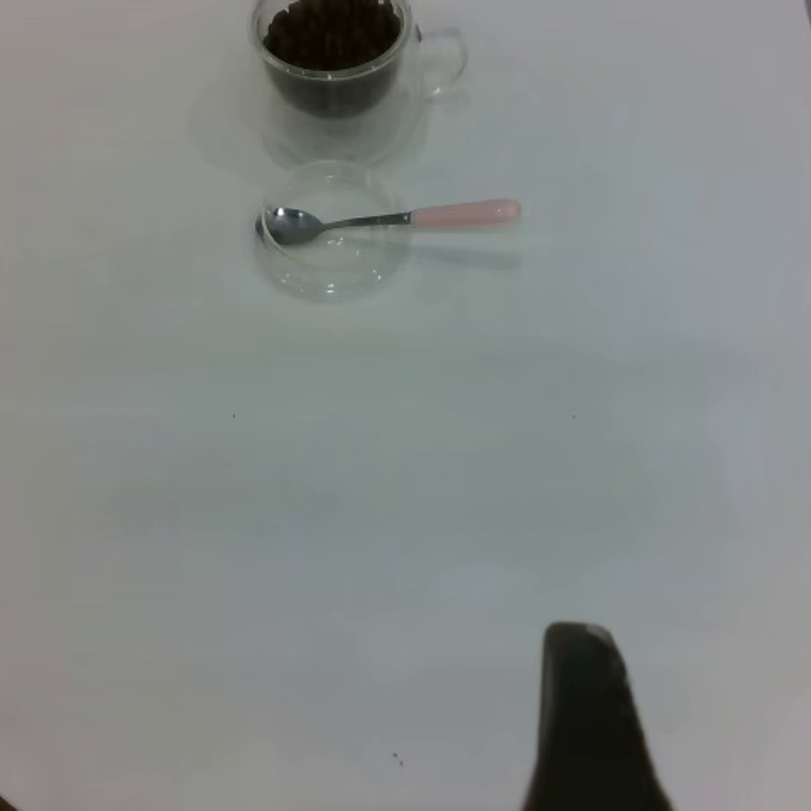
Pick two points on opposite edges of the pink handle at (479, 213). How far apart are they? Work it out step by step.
Physical size ~ 6.4 cm
Edges: (411, 222), (521, 208)
Size in pixels = sqrt((521 - 411)**2 + (222 - 208)**2) = 111 px
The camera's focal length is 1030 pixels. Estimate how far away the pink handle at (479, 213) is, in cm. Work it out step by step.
Depth = focal length * physical size / size in pixels = 1030 * 6.4 / 111 = 59.4 cm
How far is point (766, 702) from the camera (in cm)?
45.9
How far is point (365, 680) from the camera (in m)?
0.468
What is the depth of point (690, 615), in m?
0.479
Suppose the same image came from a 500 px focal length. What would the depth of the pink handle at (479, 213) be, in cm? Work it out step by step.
Depth = focal length * physical size / size in pixels = 500 * 6.4 / 111 = 28.8 cm
